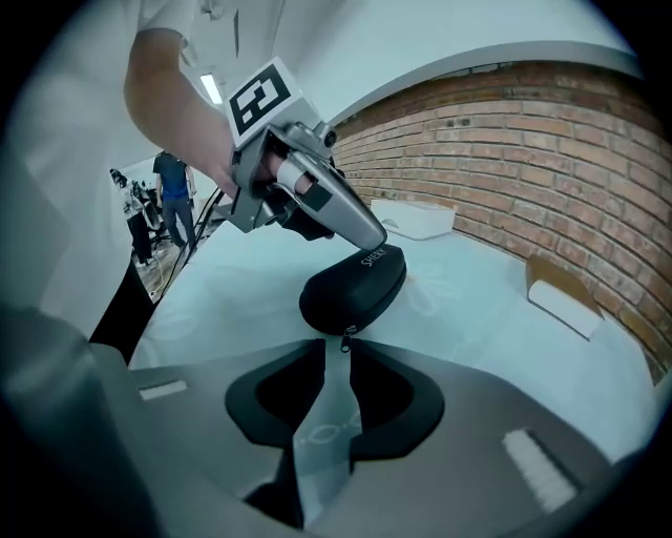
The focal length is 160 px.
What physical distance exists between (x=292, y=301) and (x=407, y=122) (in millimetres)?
965

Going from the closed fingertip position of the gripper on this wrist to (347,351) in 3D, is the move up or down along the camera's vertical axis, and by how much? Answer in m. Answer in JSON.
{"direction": "down", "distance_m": 0.026}

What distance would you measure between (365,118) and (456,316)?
1276 millimetres

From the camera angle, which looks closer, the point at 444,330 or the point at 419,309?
the point at 444,330

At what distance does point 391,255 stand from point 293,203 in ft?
0.400

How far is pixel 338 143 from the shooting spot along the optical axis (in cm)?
124.1

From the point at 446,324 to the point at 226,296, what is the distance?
10.78 inches

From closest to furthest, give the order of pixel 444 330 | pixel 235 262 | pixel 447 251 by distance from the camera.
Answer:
1. pixel 444 330
2. pixel 235 262
3. pixel 447 251

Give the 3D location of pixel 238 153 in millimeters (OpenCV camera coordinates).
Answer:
(-81, -91, 103)

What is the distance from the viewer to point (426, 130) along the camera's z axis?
1.769 ft

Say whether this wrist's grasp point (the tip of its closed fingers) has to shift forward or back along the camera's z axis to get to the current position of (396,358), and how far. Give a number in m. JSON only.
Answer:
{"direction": "back", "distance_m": 0.038}

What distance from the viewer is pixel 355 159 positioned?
1076 millimetres

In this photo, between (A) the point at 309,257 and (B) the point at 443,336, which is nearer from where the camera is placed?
(B) the point at 443,336

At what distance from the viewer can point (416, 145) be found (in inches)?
24.20

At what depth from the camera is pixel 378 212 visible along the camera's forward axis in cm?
48.2

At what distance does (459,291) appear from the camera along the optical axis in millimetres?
204

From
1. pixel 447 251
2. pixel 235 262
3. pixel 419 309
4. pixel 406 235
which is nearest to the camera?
pixel 419 309

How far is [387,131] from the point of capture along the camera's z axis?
73.8cm

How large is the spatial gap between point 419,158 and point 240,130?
0.812 metres

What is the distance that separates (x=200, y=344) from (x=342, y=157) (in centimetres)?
151.4

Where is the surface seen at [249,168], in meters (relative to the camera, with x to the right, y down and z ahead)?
(-0.071, -0.077, 0.106)

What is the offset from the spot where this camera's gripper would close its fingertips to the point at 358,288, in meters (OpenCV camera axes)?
(0.024, -0.033, 0.023)

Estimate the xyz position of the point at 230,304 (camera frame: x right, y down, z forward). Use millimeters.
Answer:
(-134, 50, 174)

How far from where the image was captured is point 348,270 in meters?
0.145

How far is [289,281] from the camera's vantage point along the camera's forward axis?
0.222 m

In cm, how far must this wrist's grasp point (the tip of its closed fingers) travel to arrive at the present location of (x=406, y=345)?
8.0

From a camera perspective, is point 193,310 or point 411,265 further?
point 411,265
